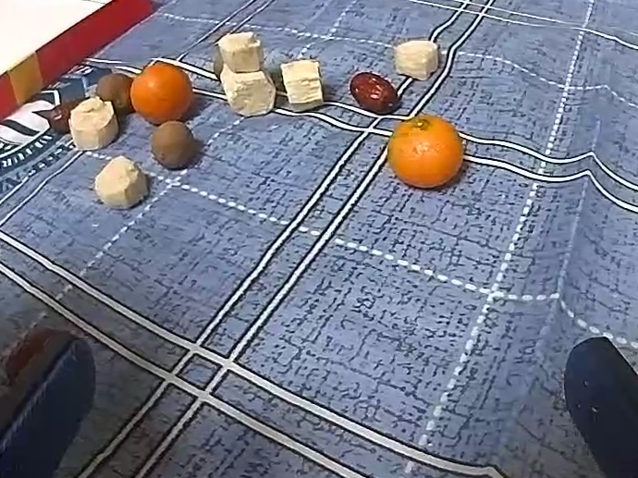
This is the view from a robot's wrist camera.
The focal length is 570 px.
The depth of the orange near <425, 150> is 9.3 inches.
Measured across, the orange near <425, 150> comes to 1.3 inches.
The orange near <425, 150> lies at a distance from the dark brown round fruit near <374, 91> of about 2.5 inches.
